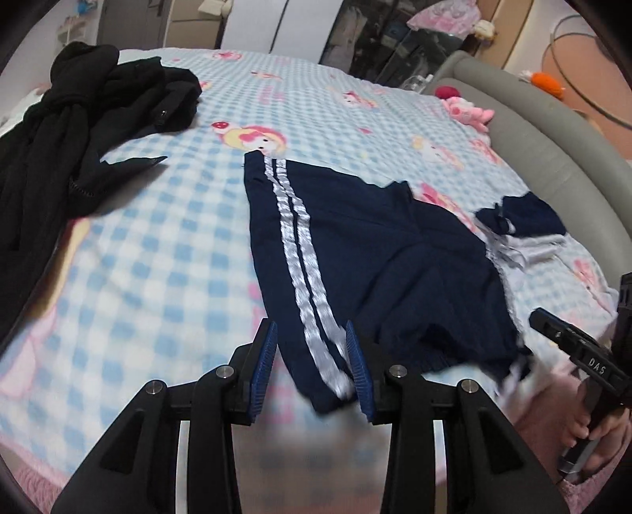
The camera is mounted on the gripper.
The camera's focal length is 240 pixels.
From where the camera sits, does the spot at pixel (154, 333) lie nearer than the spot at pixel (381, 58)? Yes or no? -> yes
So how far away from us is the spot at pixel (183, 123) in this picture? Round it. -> 28 centimetres
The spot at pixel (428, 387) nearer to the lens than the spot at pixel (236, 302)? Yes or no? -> yes
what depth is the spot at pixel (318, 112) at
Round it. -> 49 centimetres
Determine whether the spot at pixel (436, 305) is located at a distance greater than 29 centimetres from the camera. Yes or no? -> no
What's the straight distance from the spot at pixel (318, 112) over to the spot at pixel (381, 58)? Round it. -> 177 centimetres
